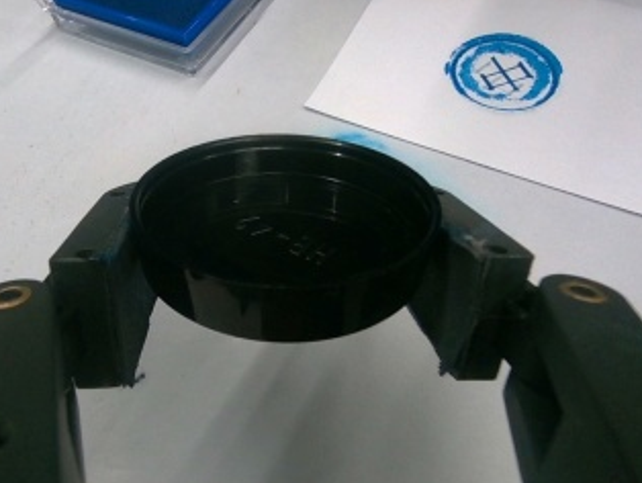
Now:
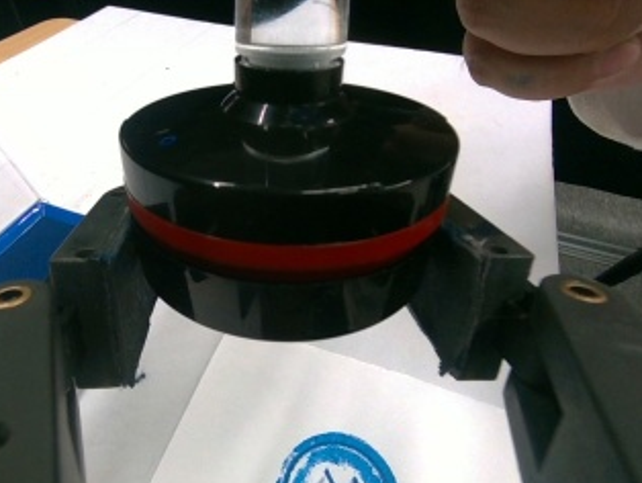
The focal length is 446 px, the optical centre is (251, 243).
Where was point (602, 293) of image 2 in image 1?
on the gripper
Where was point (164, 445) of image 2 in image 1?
[340, 43]
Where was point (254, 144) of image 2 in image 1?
moved
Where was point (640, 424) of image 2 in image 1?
on the gripper
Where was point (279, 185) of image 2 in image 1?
moved
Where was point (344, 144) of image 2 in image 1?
moved
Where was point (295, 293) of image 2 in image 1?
on the gripper
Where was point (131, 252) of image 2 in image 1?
on the gripper
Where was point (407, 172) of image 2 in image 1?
moved
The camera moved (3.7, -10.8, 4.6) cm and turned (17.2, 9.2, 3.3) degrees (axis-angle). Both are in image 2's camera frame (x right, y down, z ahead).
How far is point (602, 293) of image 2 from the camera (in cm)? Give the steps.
Match in image 1: it moves with the camera, so can't triangulate
Estimated depth ≈ 6.8 cm
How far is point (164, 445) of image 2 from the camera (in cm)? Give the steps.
Match in image 1: (340, 43)
Lens distortion: small
Corrected for the turn = (340, 43) rotated by (-17.2, -9.2, -3.3) degrees = (256, 188)
Parallax in y = 188 - 445 = -257 px
Pixels from centre = 188 - 243 = -55 px
Depth = (focal length * move down - pixels from centre * move ahead) / parallax = (446 * (-10.8) - (-55) * 4.6) / (-257) = (-4816.8 - (-253)) / (-257) = -4563.8 / (-257) = 17.8 cm
